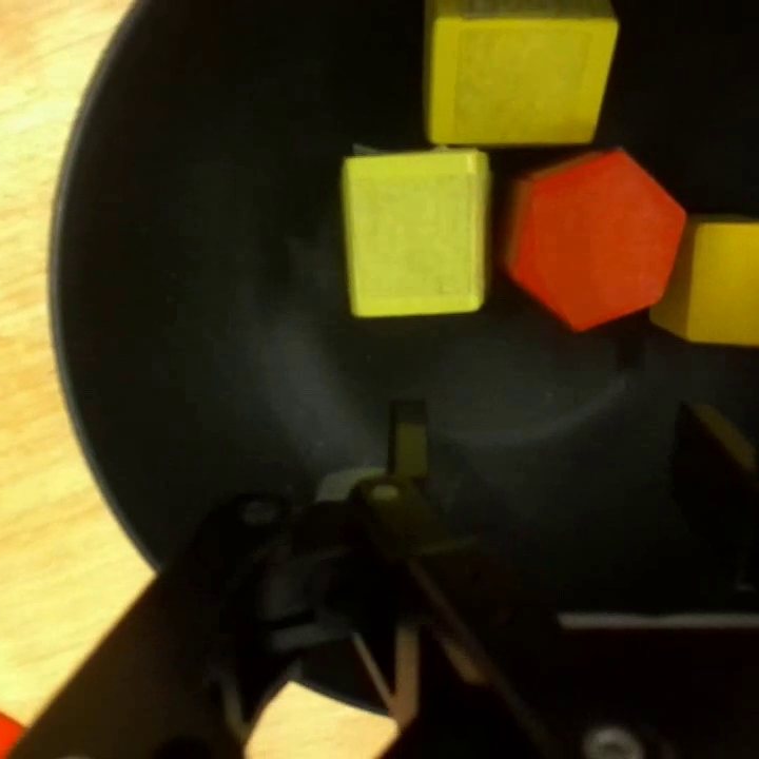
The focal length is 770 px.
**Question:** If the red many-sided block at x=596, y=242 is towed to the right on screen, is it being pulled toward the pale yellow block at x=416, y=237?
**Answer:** No

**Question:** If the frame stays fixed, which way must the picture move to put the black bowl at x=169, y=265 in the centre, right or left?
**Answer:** Right

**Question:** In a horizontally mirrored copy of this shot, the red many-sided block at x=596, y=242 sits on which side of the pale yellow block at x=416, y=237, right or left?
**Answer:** Left

